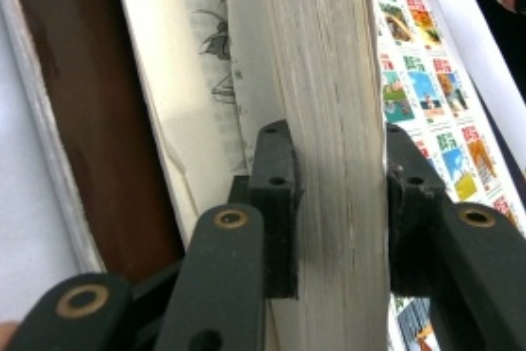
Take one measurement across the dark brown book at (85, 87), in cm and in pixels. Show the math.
Physical size ≈ 2.5 cm
Edge pixels: (50, 97), (136, 75)
Size in pixels = √((136 - 50)² + (97 - 75)²) = 89 px
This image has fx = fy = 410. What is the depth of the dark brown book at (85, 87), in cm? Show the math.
Depth = focal length × physical size / size in pixels = 410 × 2.5 / 89 = 11.5 cm
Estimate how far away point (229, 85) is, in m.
0.14
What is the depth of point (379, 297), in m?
0.09
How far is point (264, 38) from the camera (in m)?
0.11
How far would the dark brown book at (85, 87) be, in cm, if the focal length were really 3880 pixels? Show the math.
Depth = focal length × physical size / size in pixels = 3880 × 2.5 / 89 = 109.0 cm
